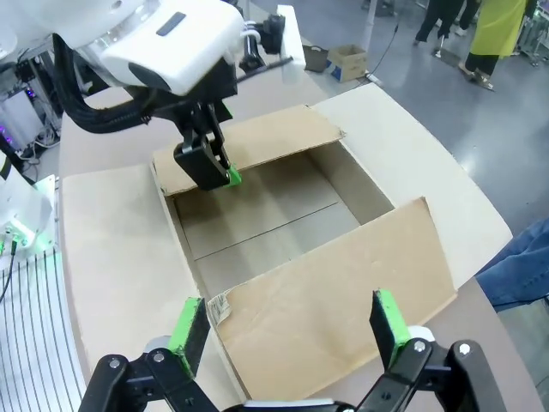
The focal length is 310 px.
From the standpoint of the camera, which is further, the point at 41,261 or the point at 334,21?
the point at 334,21

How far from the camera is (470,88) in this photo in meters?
2.201

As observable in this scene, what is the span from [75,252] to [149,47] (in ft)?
0.788

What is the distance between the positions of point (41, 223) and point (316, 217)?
63.1 cm

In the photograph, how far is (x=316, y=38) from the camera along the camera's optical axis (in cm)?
254.2

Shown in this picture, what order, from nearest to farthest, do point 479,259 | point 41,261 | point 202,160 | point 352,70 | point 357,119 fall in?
1. point 202,160
2. point 479,259
3. point 357,119
4. point 41,261
5. point 352,70

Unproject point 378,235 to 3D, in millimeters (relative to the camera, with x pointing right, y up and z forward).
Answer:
(99, -20, 286)

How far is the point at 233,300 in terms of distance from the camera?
25.5 cm

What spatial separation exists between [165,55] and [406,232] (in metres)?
0.261

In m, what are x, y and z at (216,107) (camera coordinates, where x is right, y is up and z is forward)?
(-0.070, 0.126, 0.348)

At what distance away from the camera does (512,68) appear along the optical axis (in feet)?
8.530

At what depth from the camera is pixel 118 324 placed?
0.857 feet

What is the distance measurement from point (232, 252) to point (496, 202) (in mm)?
1812

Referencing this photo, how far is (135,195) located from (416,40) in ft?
10.858

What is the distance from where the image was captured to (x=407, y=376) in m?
0.079

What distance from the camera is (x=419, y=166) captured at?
15.36 inches

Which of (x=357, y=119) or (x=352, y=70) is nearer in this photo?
(x=357, y=119)

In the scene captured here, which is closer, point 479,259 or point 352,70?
point 479,259

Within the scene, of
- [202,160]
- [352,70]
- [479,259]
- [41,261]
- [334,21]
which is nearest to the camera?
[202,160]

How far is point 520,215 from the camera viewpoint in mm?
1513

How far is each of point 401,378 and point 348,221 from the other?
1.306 feet

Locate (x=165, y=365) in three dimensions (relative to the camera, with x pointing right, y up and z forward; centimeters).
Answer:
(-3.6, -4.9, 8.9)

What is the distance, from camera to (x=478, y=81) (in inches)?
86.36
